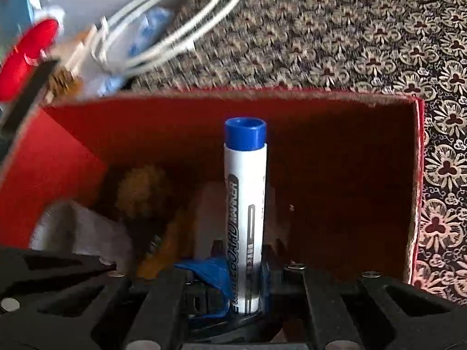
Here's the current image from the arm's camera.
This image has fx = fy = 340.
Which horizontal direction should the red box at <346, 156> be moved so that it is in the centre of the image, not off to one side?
left

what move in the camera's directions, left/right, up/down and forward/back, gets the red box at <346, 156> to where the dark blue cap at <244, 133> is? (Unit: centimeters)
left: 5.7 centimeters, up: 0.2 centimeters and back: 10.0 centimeters

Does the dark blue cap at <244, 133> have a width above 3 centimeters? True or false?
false

